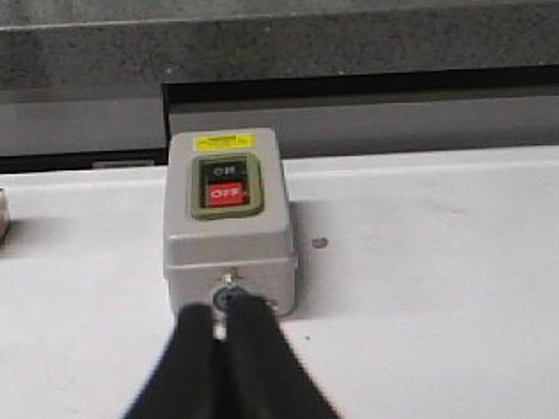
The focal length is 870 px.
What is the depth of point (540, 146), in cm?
53.0
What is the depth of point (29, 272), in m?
0.44
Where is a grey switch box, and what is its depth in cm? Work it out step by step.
Position in the image: (229, 237)
Edge pixels: (164, 221), (290, 221)
Size in the image = 290 - 164 = 126 px
Physical size ~ 5.6 cm
Distance from the camera = focal length * physical size / size in the image = 870 * 5.6 / 126 = 38.7 cm
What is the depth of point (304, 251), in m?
0.45
